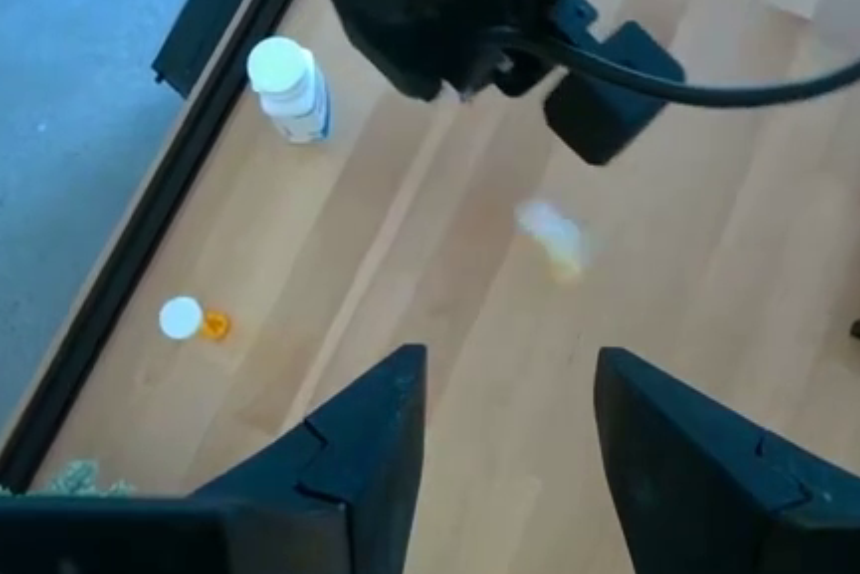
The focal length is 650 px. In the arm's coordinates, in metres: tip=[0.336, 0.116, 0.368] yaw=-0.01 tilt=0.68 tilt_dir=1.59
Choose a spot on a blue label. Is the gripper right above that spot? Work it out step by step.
Blue label: pixel (299, 122)
Going straight down, the gripper lands at: (483, 461)
Gap right in the picture ≈ -0.128 m
Gap up in the picture ≈ 0.227 m
Picture right, in the arm's axes = (cos(yaw), sin(yaw)) = (cos(-0.01), sin(-0.01)) = (1.000, -0.010)
Picture up, in the arm's axes = (-sin(yaw), cos(yaw)) = (0.010, 1.000)
Move = gap right × picture right + gap up × picture up = -0.128 × (1.000, -0.010) + 0.227 × (0.010, 1.000) = (-0.126, 0.228) m
Target = tip + move = (0.336, 0.116) + (-0.126, 0.228) = (0.210, 0.344) m
Length of the move = √((-0.126)² + 0.228²) = 0.260 m
Lined up (within 0.02 m)? 0.260 ≥ 0.02, so no
